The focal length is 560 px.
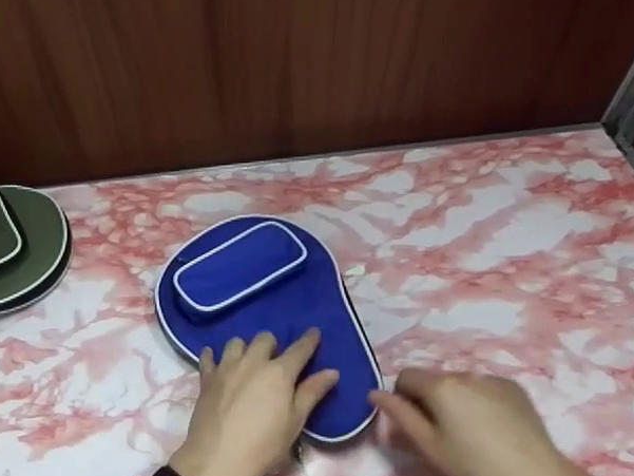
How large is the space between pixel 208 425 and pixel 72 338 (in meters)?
0.241

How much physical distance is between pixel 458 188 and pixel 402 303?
0.199 metres

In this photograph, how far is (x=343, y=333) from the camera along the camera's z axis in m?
0.546

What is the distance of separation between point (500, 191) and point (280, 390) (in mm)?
440

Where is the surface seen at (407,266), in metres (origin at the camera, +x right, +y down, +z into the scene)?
(0.101, 0.034, 0.666)

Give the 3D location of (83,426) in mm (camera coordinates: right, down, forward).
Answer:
(-229, 187, 510)

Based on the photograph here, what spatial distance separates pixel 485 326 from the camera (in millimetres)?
620

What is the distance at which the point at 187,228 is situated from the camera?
0.689 metres

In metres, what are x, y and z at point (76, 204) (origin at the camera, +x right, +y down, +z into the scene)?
(-0.318, -0.045, 0.702)

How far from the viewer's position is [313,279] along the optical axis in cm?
58.7

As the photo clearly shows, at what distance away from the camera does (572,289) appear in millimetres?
660

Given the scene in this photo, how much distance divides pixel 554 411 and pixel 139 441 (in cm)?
39.6

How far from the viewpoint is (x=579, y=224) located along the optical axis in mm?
724

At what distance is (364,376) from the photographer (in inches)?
20.40

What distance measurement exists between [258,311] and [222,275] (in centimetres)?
5.3

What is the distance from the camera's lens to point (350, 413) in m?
0.499

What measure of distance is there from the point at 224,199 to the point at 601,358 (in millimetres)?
452

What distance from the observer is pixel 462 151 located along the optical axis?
800 millimetres
